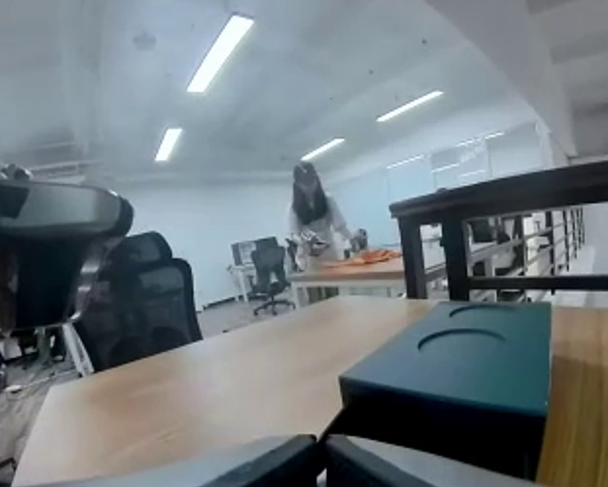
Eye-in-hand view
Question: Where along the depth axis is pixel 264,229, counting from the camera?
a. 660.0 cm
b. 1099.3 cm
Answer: a

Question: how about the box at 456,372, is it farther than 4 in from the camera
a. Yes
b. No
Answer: a

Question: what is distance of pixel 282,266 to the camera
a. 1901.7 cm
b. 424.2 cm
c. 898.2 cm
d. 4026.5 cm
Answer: b

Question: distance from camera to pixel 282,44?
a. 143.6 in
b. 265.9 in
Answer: a

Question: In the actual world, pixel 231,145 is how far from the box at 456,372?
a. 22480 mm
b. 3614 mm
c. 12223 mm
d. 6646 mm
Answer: d

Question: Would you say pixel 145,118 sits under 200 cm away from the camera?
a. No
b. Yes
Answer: a

